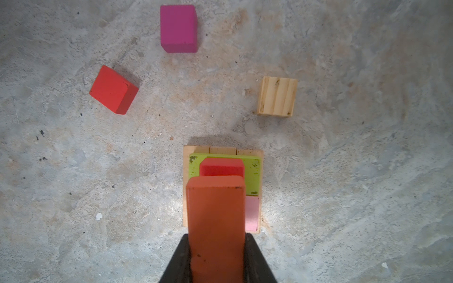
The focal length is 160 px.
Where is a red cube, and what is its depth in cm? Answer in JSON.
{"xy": [112, 89], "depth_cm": 14.6}
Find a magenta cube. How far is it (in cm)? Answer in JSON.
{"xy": [178, 28], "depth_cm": 13.7}
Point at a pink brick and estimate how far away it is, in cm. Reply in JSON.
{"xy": [252, 213], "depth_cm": 13.4}
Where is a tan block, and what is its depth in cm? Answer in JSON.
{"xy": [276, 97], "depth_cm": 13.9}
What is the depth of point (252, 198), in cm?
13.3
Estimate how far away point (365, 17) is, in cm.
14.1
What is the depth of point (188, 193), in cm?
7.9
